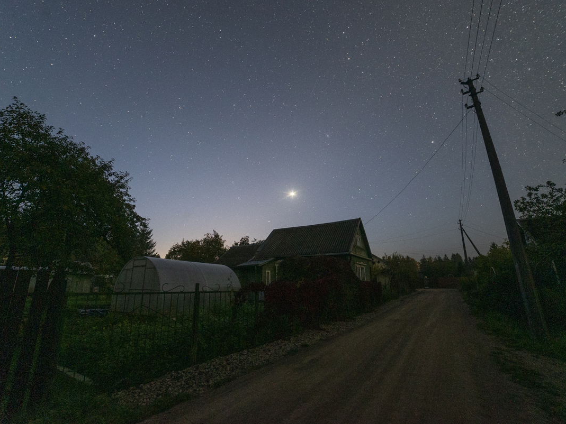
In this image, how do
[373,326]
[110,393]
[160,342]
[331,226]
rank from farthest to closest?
[331,226], [373,326], [160,342], [110,393]

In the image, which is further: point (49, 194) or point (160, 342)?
point (49, 194)

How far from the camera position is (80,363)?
18.7ft

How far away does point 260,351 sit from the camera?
6912 millimetres

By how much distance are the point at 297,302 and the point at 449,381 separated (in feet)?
16.3

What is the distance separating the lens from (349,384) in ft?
14.9

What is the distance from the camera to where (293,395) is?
4.15m

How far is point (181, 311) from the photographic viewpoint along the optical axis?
42.1 ft

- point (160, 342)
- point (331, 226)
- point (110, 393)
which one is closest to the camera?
point (110, 393)

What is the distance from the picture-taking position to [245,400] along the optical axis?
4066mm

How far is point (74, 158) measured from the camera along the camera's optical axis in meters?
12.3

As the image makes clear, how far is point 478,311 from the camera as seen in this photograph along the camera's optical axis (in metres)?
12.8

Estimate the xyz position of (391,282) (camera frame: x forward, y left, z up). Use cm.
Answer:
(2891, -1262, -817)

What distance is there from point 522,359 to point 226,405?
6689 mm

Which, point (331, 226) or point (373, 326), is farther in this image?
point (331, 226)

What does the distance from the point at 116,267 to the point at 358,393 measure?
94.7 feet

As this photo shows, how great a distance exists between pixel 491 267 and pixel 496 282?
521 inches

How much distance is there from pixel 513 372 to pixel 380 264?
101ft

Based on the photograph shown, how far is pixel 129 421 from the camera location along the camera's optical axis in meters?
3.55

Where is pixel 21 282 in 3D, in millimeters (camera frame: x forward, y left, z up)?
(3828, 3722, -1011)

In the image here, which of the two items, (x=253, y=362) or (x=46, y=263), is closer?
(x=253, y=362)

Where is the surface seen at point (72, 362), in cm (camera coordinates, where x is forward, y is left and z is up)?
(596, 472, -340)

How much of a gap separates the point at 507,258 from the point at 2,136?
22557 mm
